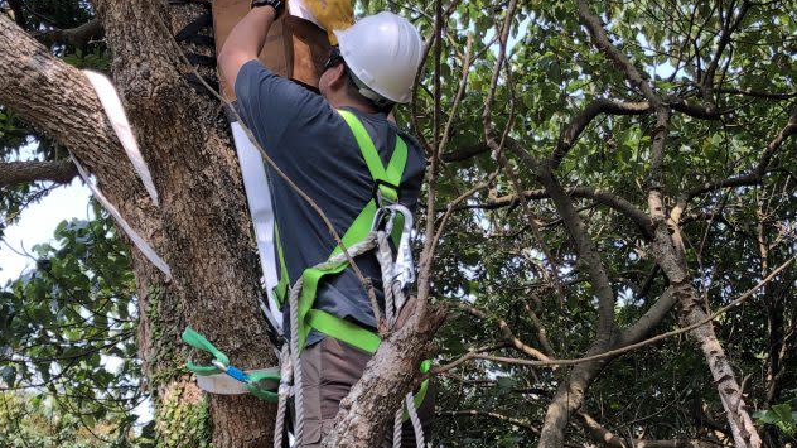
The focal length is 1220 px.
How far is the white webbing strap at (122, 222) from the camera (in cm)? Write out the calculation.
Opposite edges: (76, 167), (171, 278)
Actual size ≈ 42.0 cm
Size in the image = √((171 − 76)² + (278 − 167)²) = 146 px
Depth = focal length × actual size ÷ size in the image = 1220 × 42.0 ÷ 146 = 351.0 cm
